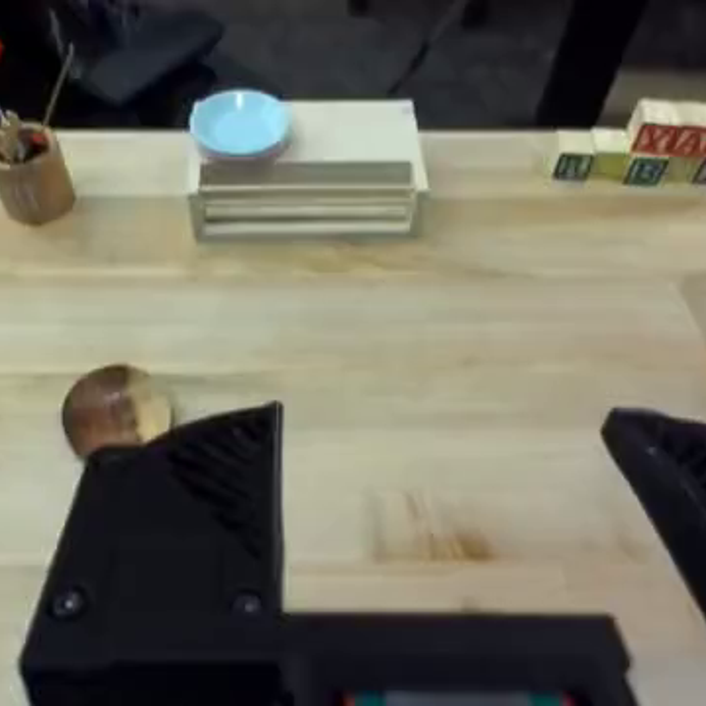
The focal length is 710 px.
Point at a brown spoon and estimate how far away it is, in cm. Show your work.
Location: (116, 408)
Endpoints: (63, 422), (163, 393)
Span in the image = sqrt((163 - 63)^2 + (422 - 393)^2) = 104 px
Real span ≈ 6.7 cm
Depth = focal length * real span / span in the image = 710 * 6.7 / 104 = 45.7 cm
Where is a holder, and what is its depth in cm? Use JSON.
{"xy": [32, 183], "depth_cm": 55.9}
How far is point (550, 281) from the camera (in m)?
0.555
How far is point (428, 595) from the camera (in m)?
0.421
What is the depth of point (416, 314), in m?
0.537
